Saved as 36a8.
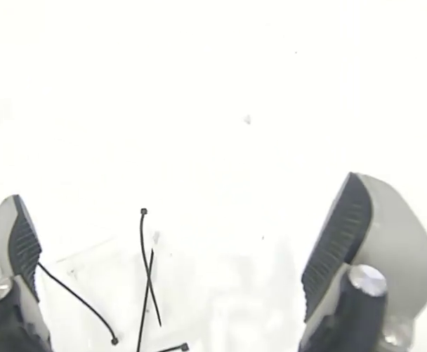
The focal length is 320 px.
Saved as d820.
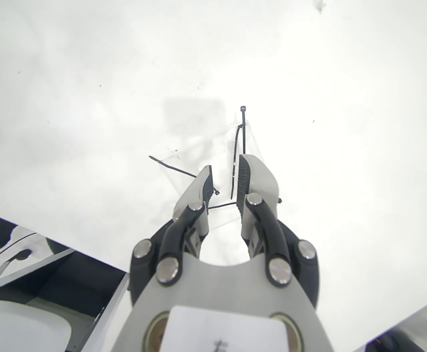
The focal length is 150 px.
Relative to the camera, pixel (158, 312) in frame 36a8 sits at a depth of two hundred fifty-three millimetres.
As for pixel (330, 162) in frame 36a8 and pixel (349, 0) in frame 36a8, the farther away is pixel (349, 0) in frame 36a8.
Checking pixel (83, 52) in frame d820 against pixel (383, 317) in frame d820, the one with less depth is pixel (83, 52) in frame d820.
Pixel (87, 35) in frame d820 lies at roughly one hundred forty-five millimetres from the camera.
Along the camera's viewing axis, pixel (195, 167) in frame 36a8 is two hundred ninety millimetres out.
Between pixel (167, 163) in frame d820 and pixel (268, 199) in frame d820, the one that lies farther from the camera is pixel (167, 163) in frame d820.
